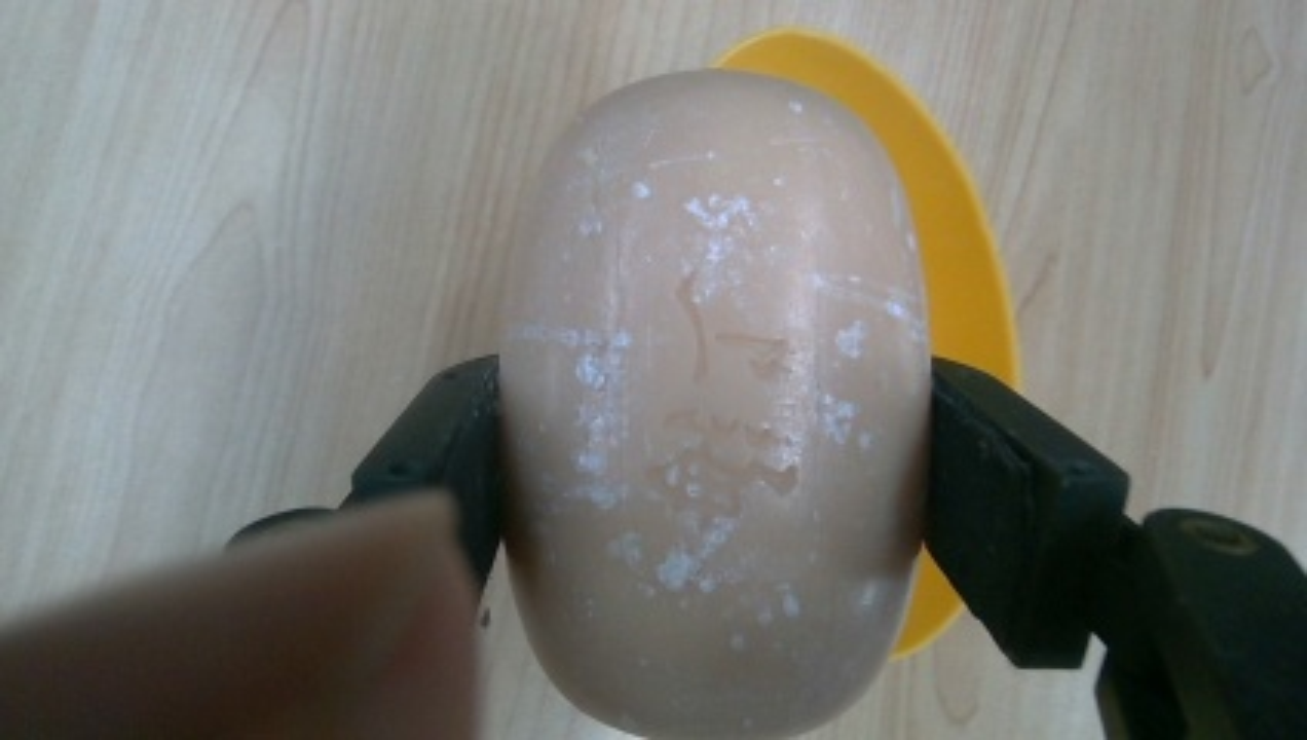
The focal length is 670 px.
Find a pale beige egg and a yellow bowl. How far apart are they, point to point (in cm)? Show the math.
Pale beige egg: pixel (713, 353), depth: about 7.2 cm
Yellow bowl: pixel (796, 53), depth: about 13.7 cm
Offset in the image plane: about 6.7 cm
Depth offset = 13.7 - 7.2 = 6.5 cm
Straight-line distance = sqrt(offset in the image plane^2 + depth offset^2) = sqrt(6.7^2 + 6.5^2) = 9.3 cm
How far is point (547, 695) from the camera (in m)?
0.178
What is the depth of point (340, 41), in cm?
17.8
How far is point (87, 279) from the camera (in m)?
0.168
